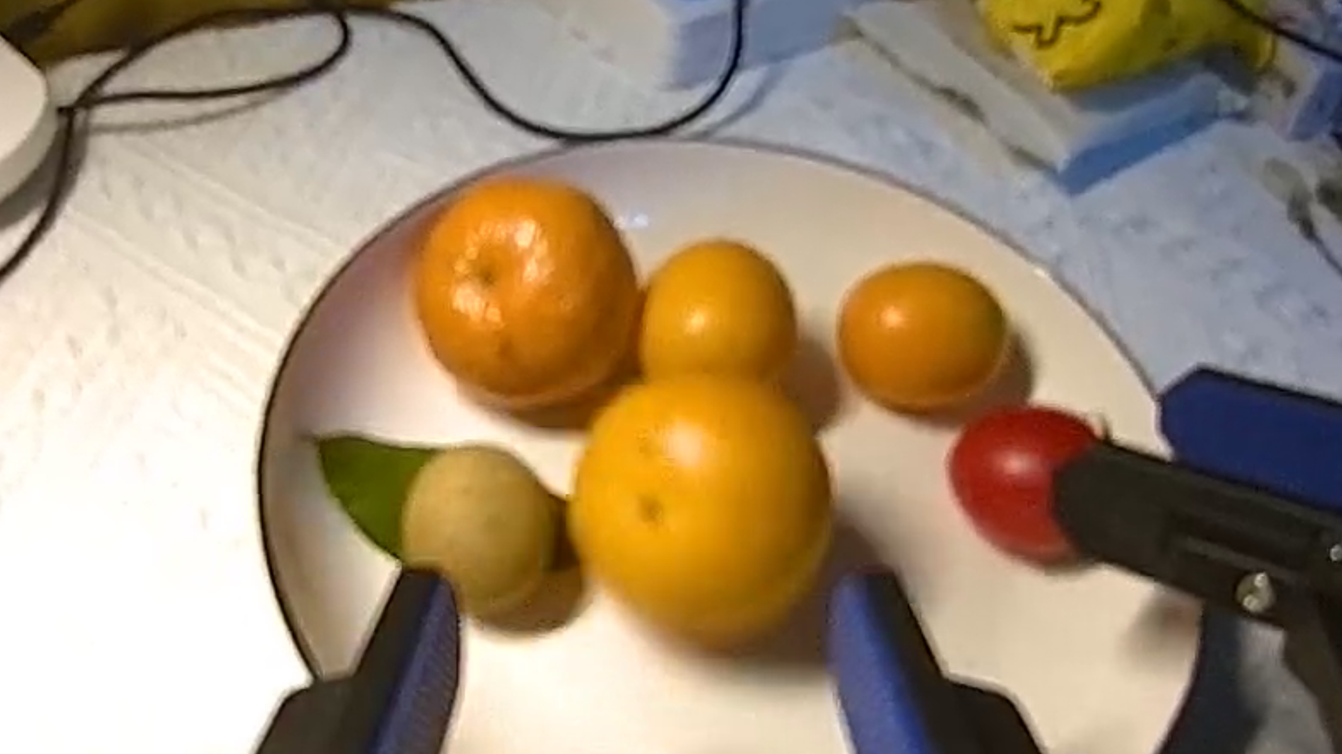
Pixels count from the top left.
Prompt: The red tomato at pixel (1014, 479) is the target. Which way does the small green-brown fruit at pixel (482, 530) have to move in the image to reach it, right or left?
Response: right

Prompt: Compared to the large orange at pixel (700, 505), is the small green-brown fruit at pixel (482, 530) more to the left or to the right in this photo?
Response: left

Prompt: Is the gripper opening of 10 cm too narrow to fit around the large orange at pixel (700, 505)? Reply YES or NO.
Response: NO

